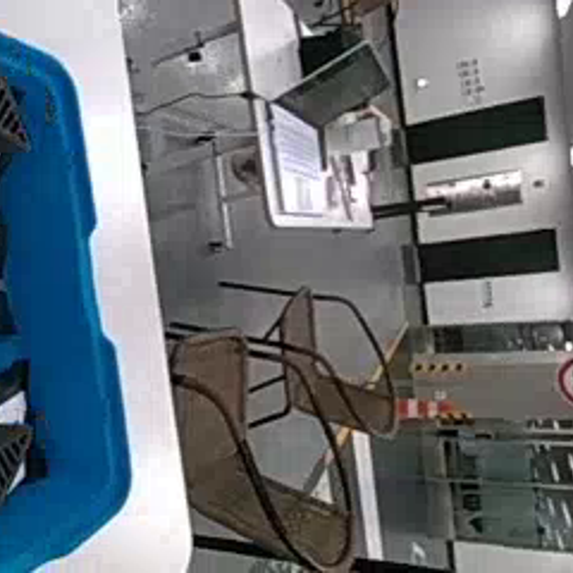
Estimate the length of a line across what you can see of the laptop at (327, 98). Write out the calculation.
True size ≈ 32.3 cm
Edges: (281, 190), (355, 45)
Apparent size = sqrt((355 - 281)^2 + (190 - 45)^2) = 163 px
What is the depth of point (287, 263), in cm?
331.9
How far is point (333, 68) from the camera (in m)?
1.07
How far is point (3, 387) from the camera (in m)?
0.34
